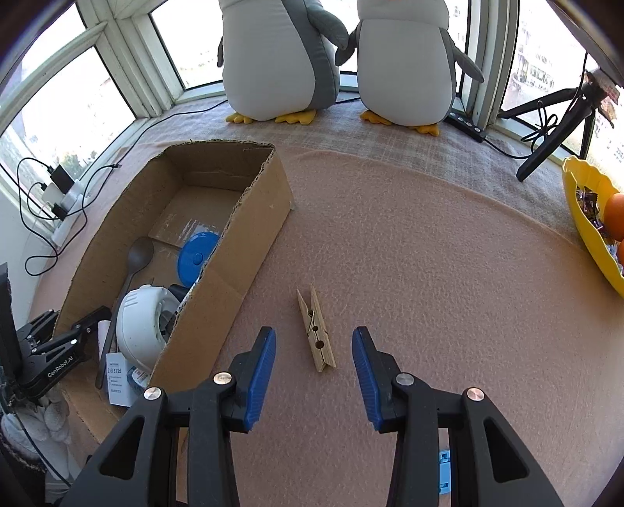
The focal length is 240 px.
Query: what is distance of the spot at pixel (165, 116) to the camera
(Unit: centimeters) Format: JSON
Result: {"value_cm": 42.5}
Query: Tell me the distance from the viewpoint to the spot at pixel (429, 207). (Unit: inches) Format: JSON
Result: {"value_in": 7.6}
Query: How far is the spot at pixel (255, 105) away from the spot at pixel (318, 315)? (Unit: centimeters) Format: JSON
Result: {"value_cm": 29.8}
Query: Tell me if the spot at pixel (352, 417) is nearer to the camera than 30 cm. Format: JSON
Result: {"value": true}
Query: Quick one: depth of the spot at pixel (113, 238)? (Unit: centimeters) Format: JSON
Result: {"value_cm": 18.8}
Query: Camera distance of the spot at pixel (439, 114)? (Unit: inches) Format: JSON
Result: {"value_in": 8.5}
